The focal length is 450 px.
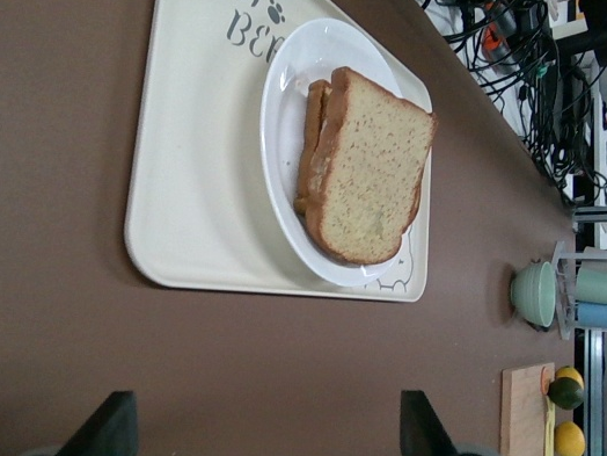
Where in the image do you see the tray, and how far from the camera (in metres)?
(190, 180), 0.294 metres

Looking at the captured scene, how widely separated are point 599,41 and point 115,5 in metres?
0.990

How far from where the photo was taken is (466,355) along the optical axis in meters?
0.659

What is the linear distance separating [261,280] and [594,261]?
3.340 ft

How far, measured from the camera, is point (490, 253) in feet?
2.474

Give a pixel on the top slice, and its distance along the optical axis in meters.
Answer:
(370, 167), 0.362 meters

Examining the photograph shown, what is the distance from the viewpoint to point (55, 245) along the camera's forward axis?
231 millimetres

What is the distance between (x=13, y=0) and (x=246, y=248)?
19.7cm

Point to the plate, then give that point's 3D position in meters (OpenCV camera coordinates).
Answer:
[282, 121], at (-0.017, -0.086, 0.363)

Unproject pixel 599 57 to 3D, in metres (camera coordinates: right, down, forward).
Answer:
(0.657, -0.378, 0.997)

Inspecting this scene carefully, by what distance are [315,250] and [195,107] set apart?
0.139 m

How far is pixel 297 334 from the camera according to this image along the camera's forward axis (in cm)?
37.4

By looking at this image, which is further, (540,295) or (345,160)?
(540,295)

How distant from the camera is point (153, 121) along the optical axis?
273 millimetres

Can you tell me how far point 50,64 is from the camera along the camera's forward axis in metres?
0.232

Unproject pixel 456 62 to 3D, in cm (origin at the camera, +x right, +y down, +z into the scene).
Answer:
(22.7, -24.5, 66.5)

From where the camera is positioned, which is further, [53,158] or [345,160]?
[345,160]

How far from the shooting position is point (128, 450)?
0.141 meters

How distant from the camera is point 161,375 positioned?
276 mm

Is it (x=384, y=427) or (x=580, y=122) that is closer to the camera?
(x=384, y=427)
